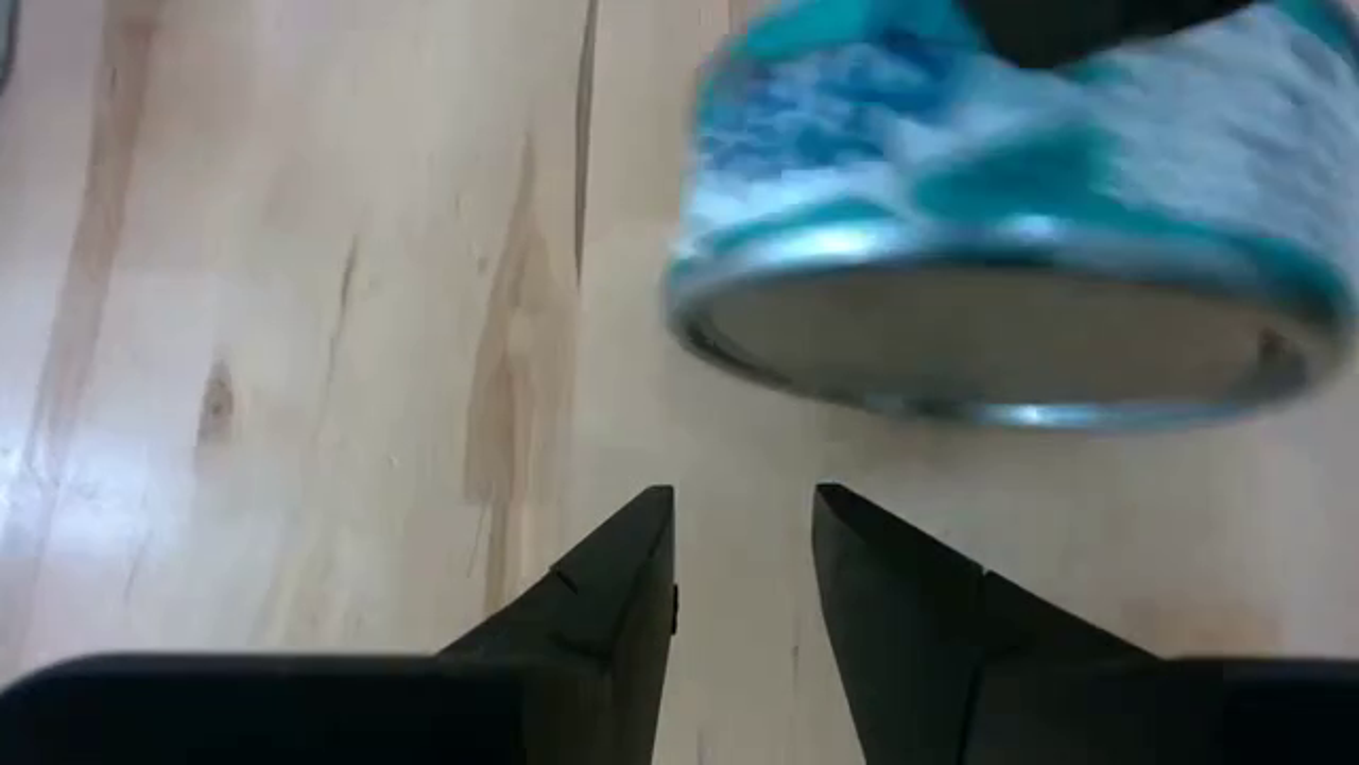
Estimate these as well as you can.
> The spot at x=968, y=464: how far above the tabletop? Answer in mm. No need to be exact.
about 0 millimeters
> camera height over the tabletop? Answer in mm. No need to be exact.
about 138 millimeters
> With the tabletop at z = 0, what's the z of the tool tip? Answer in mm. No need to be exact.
about 27 millimeters
